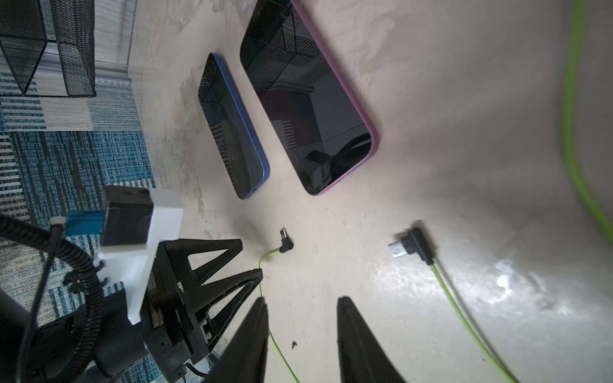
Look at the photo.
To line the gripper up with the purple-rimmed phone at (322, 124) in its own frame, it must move 57 mm up.
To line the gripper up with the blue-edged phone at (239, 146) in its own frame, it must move 20 mm up.
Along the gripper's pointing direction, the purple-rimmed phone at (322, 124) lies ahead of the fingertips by 98 mm.
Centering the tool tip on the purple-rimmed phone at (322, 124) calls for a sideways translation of 13 mm right.
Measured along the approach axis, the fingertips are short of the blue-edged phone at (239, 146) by 174 mm.
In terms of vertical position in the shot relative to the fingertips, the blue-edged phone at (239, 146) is further up.
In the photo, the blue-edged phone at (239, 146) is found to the left of the gripper.
